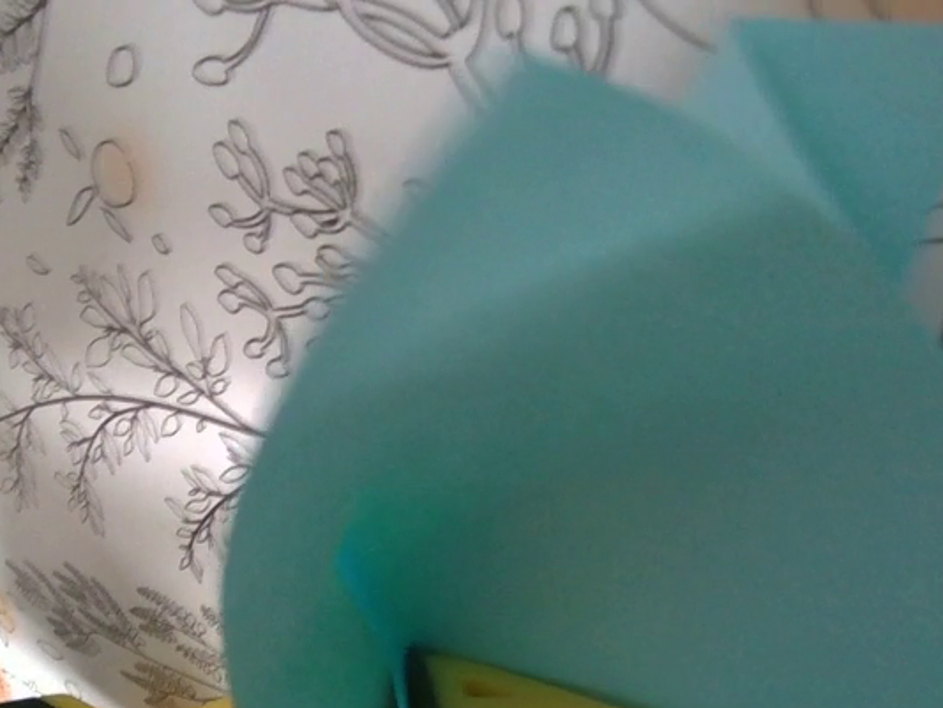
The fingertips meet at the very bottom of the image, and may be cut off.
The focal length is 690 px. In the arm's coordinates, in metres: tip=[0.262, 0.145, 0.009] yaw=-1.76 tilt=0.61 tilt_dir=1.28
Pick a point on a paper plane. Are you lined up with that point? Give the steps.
Paper plane: pixel (610, 442)
Spot straight below the gripper: (401, 677)
Error right in the image: about 0.025 m
Error up in the image: about 0.043 m
Image right, in the arm's axes = (cos(yaw), sin(yaw)) = (cos(-1.76), sin(-1.76)) = (-0.188, -0.982)
Image up, in the arm's axes = (-sin(yaw), cos(yaw)) = (0.982, -0.188)
Move = error right * image right + error up * image up = 0.025 * (-0.188, -0.982) + 0.043 * (0.982, -0.188) = (0.038, -0.033) m
Goal = tip + move = (0.262, 0.145) + (0.038, -0.033) = (0.300, 0.112) m
Length of the move = sqrt(0.038^2 + (-0.033)^2) = 0.050 m
Lined up (within 0.02 m)? 0.050 >= 0.02, so no
